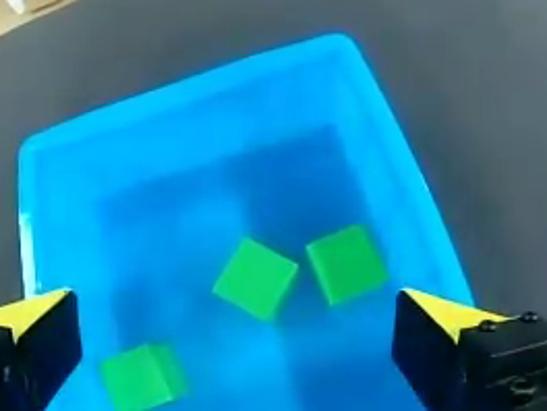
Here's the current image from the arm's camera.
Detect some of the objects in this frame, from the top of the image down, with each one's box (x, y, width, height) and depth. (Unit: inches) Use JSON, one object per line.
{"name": "green cube", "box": [307, 226, 83, 79], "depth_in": 7.3}
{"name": "green cube", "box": [213, 239, 87, 83], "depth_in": 7.5}
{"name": "yellow block", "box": [404, 289, 108, 56], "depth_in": 3.4}

